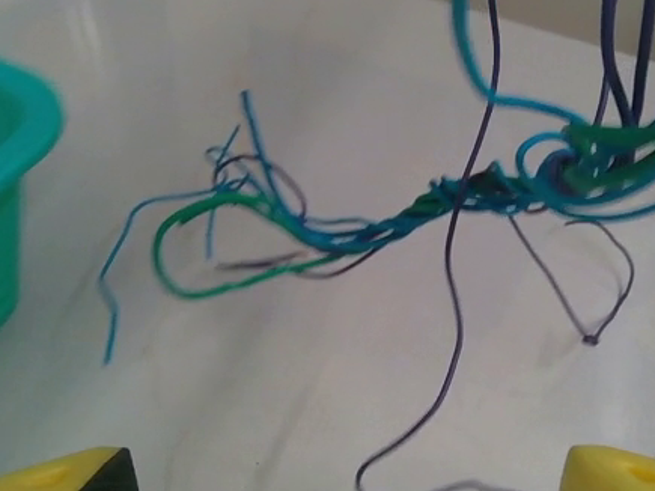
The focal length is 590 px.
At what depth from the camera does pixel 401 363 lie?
27.4 cm

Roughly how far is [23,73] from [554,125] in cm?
33.6

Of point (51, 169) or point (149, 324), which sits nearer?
point (149, 324)

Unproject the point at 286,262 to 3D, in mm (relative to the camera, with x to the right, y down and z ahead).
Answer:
(-21, 9, 307)

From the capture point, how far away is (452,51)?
0.466 metres

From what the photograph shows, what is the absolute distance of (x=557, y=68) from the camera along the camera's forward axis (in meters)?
0.467

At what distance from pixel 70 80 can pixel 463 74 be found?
27.7 centimetres

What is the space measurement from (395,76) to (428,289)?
0.197 meters

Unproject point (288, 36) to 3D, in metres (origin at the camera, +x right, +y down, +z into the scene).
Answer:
(-0.030, -0.160, 0.457)

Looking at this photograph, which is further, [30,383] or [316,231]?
[316,231]

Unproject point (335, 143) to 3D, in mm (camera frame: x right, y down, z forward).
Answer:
(5, -64, 376)

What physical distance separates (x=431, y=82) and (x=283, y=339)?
0.814 ft

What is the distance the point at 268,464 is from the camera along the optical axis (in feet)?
0.776

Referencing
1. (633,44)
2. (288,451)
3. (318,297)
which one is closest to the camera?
(288,451)

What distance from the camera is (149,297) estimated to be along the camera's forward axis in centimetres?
28.4

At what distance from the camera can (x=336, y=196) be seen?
345mm

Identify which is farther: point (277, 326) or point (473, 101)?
point (473, 101)

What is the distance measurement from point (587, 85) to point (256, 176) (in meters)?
0.280

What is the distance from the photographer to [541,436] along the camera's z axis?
256 mm

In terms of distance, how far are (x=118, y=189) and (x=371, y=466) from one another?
0.202 m

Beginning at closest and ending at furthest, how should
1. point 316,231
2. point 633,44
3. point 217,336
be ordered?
point 217,336 < point 316,231 < point 633,44

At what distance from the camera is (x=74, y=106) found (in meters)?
0.375

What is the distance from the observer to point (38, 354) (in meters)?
0.258
